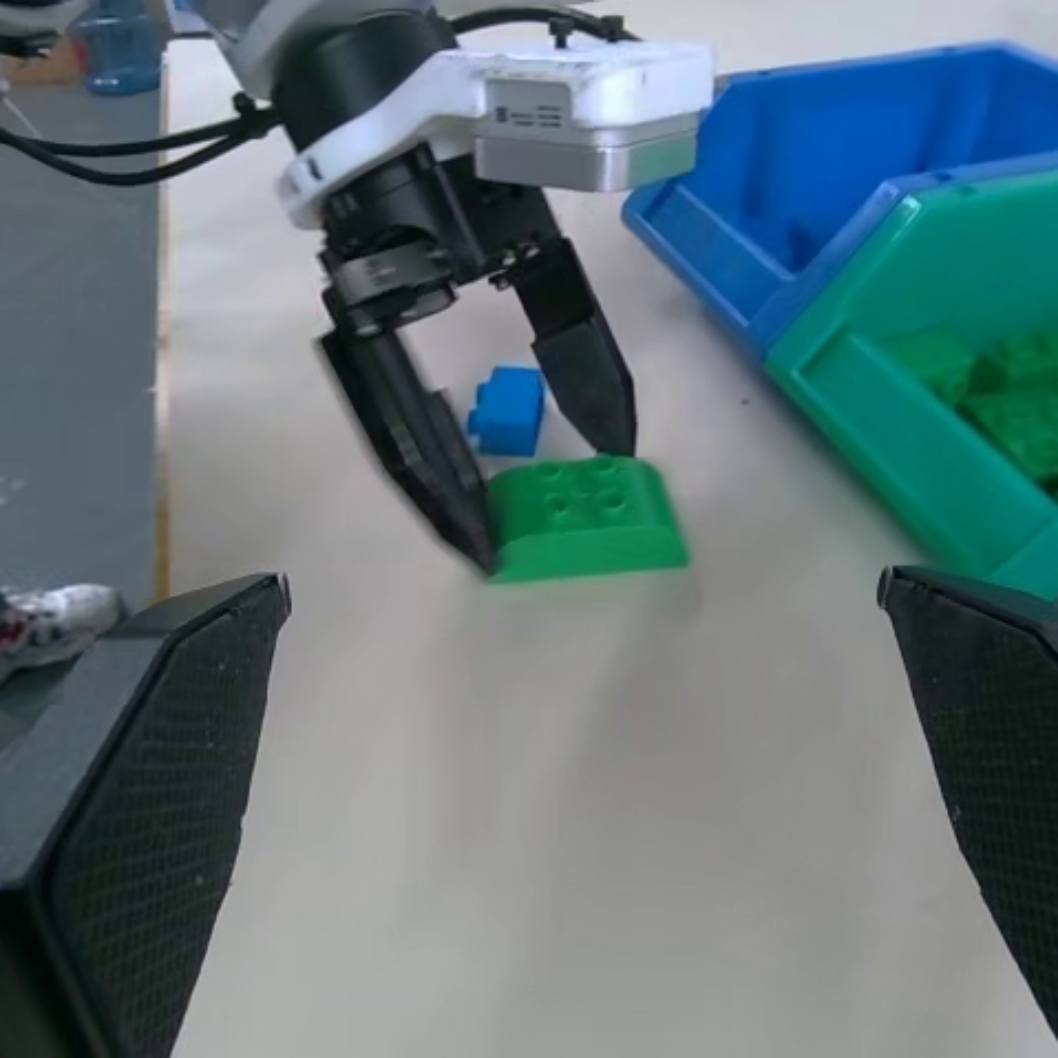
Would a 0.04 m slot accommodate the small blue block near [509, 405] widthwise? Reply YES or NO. YES
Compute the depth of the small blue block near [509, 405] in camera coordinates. 28.6 cm
